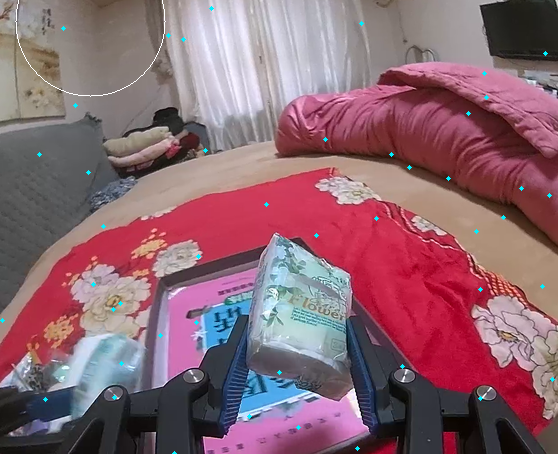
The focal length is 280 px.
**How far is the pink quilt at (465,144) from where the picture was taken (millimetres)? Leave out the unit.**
489

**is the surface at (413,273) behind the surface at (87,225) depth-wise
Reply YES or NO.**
NO

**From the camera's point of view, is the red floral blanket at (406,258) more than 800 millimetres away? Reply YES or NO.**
NO

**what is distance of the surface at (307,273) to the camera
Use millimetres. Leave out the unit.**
128

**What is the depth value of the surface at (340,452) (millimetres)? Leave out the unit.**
138

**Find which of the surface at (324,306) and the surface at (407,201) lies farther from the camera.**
surface at (407,201)

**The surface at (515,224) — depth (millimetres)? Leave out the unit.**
369

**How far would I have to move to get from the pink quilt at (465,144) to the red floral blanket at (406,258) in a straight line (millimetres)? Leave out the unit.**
348

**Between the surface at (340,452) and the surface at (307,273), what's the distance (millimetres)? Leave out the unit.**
132

